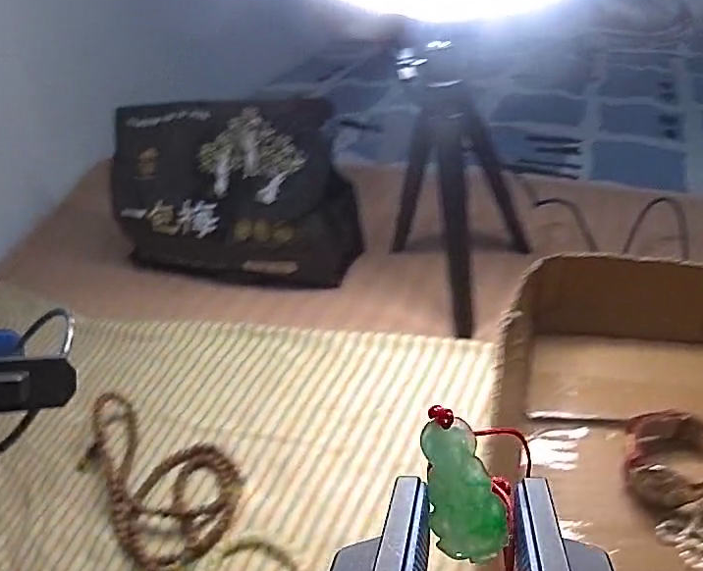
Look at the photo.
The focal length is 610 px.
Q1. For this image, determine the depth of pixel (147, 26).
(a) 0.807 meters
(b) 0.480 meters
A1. (a)

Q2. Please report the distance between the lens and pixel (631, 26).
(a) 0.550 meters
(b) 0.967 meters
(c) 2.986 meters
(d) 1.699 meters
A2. (b)

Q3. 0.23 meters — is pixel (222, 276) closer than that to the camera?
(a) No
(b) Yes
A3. (a)

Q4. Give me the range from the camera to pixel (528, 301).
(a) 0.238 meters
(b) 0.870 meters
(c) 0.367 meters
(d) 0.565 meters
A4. (c)

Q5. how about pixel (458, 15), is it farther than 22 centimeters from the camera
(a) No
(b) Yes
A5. (b)

